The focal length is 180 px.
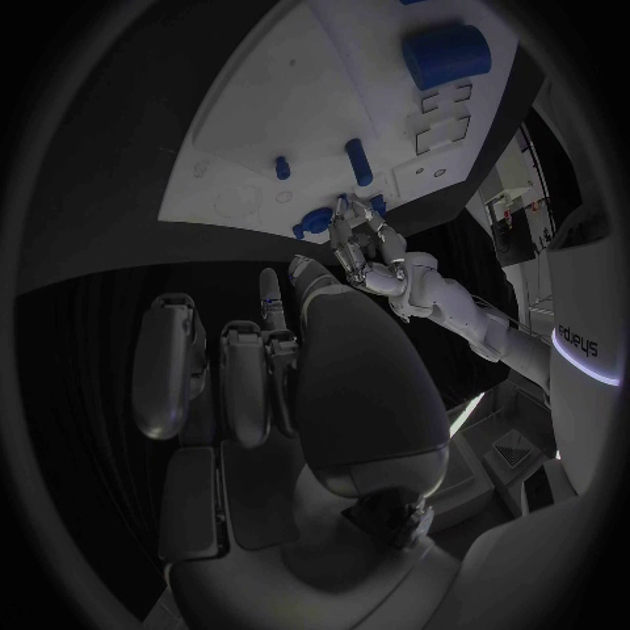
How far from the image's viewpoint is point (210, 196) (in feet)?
0.527

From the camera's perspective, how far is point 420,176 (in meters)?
0.224

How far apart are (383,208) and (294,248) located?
241 millimetres

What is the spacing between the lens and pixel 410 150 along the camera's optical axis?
6.75 inches

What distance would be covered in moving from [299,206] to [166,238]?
0.667 ft

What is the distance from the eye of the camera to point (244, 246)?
325 mm

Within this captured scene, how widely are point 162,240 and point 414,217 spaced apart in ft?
1.998

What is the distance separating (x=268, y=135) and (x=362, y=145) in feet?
0.309

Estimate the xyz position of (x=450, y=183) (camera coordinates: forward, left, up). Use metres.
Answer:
(0.257, -0.287, 0.217)

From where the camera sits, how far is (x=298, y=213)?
0.274 m

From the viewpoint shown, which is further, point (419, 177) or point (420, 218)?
point (420, 218)

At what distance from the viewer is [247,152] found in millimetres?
117

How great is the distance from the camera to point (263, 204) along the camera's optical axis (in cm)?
21.7

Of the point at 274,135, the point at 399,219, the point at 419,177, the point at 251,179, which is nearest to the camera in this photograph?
the point at 274,135

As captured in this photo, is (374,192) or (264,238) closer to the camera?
(374,192)

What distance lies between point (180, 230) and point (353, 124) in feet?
0.765

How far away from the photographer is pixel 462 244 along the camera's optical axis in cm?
99.2

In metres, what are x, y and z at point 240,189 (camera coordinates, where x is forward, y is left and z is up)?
(0.173, 0.080, 0.113)

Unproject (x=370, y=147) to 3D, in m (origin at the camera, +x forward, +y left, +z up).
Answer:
(0.148, -0.062, 0.140)

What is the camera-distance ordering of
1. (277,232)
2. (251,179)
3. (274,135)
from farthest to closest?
(277,232), (251,179), (274,135)

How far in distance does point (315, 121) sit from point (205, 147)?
85 mm

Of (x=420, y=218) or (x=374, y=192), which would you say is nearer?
(x=374, y=192)

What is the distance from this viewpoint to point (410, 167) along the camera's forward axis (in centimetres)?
19.8
